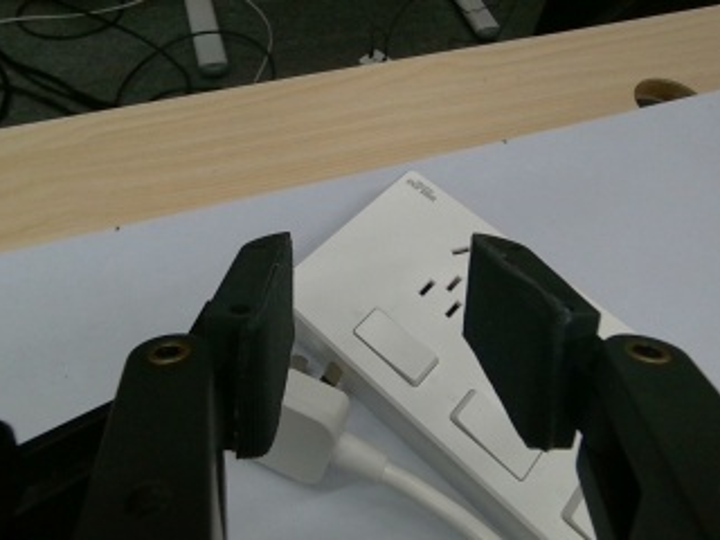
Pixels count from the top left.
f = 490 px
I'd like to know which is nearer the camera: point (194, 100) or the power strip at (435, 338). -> the power strip at (435, 338)
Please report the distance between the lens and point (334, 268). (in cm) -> Its depth is about 18.6 centimetres.
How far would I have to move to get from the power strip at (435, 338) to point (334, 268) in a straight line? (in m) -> roughly 0.046 metres
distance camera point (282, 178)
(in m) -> Approximately 0.262 metres.
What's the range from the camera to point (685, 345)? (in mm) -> It's roughly 211 millimetres from the lens.
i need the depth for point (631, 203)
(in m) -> 0.248 metres.
